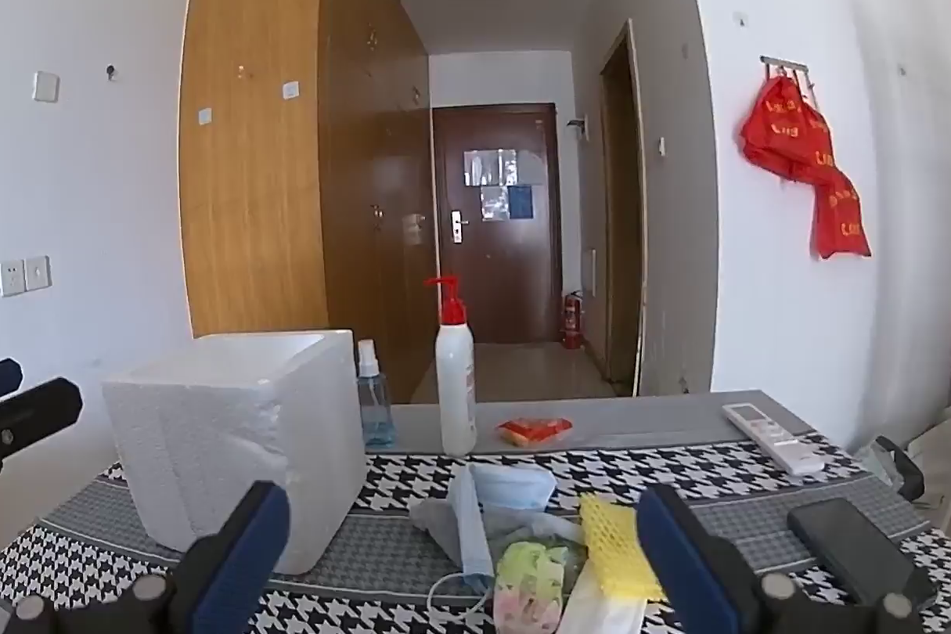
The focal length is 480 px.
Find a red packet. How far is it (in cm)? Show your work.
Position in the image: (534, 429)
Endpoints: (500, 433), (566, 432)
Apparent size = sqrt((566 - 500)^2 + (433 - 432)^2) = 66 px
Real size: about 7.8 cm
Distance from the camera = focal length * real size / apparent size = 480 * 7.8 / 66 = 56.7 cm
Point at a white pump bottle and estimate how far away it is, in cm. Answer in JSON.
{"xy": [456, 383], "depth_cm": 51.4}
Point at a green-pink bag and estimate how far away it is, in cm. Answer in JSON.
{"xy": [528, 586], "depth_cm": 29.3}
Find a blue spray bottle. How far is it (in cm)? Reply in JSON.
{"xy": [374, 398], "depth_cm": 56.0}
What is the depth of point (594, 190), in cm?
312.4
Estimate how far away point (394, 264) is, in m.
2.528
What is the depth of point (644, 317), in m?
2.155
